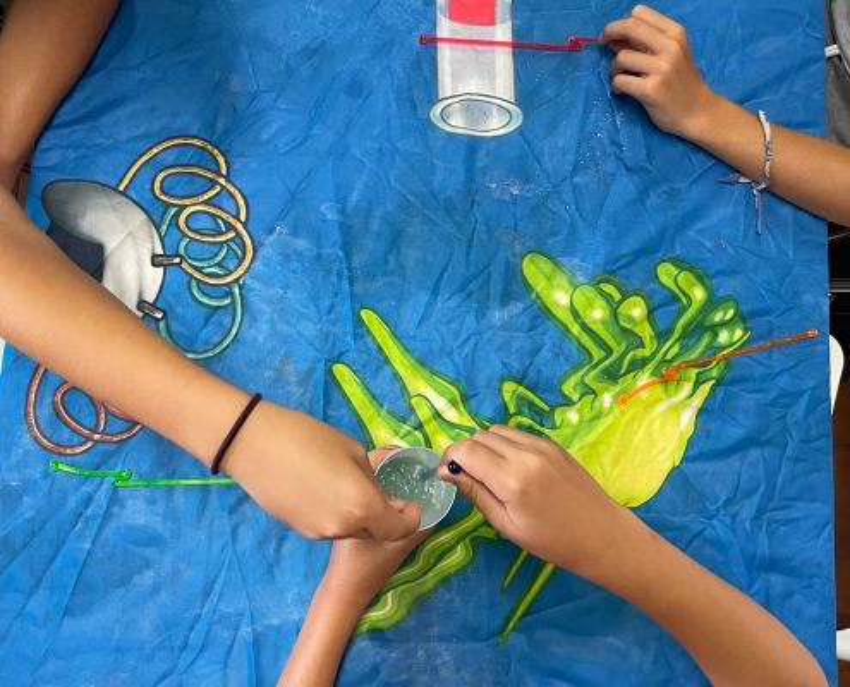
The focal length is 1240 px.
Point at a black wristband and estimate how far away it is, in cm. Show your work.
Pixel: (234, 433)
Endpoints: (210, 471), (258, 394)
Size in pixels = sqrt((258 - 210)**2 + (471 - 394)**2) = 91 px
True size ~ 5.5 cm
Distance = focal length * true size / size in pixels = 1240 * 5.5 / 91 = 74.9 cm
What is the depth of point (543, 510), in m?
0.76
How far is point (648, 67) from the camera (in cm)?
93.4
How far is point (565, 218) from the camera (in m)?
0.93
